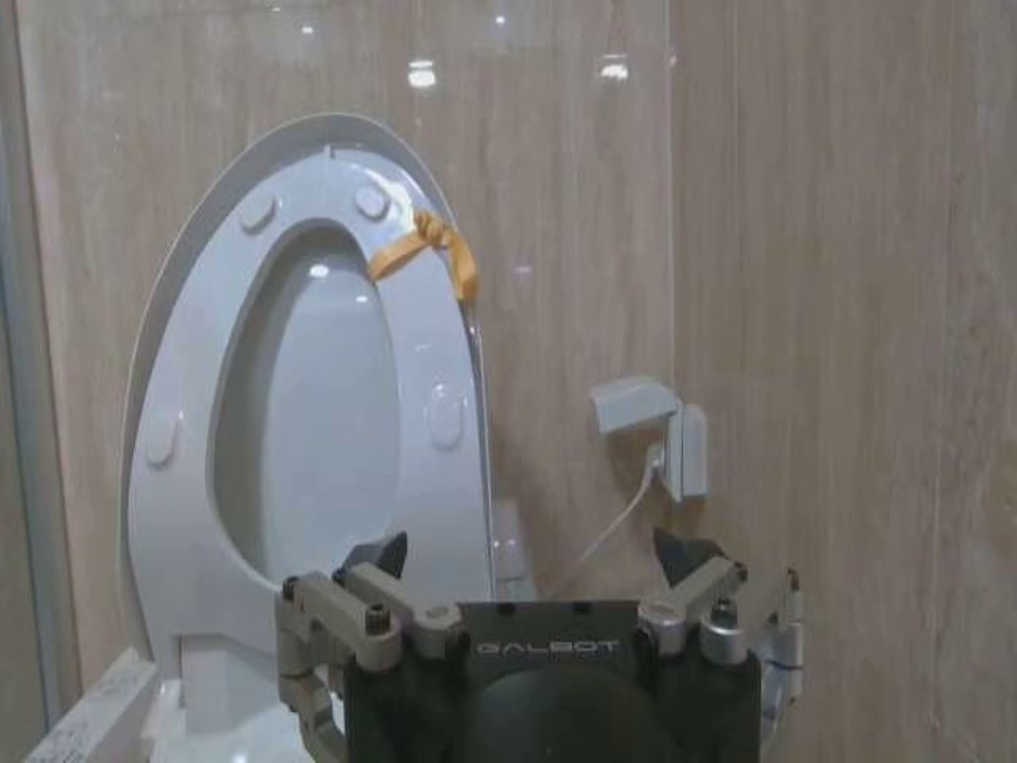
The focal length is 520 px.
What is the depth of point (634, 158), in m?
0.792
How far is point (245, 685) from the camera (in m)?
0.517
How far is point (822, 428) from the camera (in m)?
0.413
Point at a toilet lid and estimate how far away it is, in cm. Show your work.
Position in the image: (305, 422)
Opposite edges: (129, 400), (479, 381)
Apparent size = √((479 − 129)² + (400 − 381)²) = 351 px
Actual size ≈ 35.5 cm
Depth = focal length × actual size / apparent size = 520 × 35.5 / 351 = 52.6 cm
